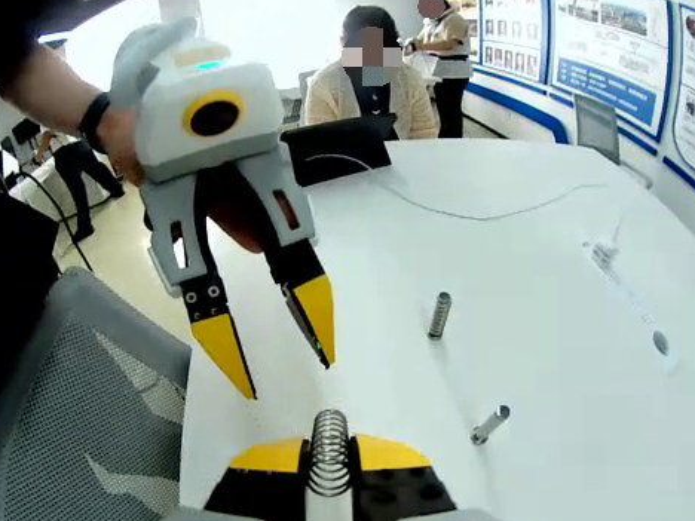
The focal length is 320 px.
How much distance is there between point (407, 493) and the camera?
0.06 meters

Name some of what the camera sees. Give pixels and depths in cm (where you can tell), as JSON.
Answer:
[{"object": "pin", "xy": [441, 313], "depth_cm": 28.0}, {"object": "small metal spring", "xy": [328, 446]}]

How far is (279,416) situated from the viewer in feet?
0.82

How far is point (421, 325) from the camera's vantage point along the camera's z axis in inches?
12.62

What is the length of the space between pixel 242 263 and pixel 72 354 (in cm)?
26.1

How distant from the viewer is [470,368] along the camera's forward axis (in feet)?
0.90

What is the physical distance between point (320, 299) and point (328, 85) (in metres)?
0.94

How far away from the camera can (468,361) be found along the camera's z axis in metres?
0.28

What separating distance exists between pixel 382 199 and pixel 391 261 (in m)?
0.16

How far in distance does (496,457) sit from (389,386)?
0.397 ft

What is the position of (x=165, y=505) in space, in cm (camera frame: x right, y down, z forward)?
(-17.5, 23.4, 19.3)

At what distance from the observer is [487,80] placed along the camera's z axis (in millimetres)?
2871

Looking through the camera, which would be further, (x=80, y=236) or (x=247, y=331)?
(x=80, y=236)

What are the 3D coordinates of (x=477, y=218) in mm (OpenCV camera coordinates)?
(209, -70, 471)

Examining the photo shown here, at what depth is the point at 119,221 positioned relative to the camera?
221.2 cm

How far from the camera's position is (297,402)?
26.0cm

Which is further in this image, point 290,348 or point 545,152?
point 545,152
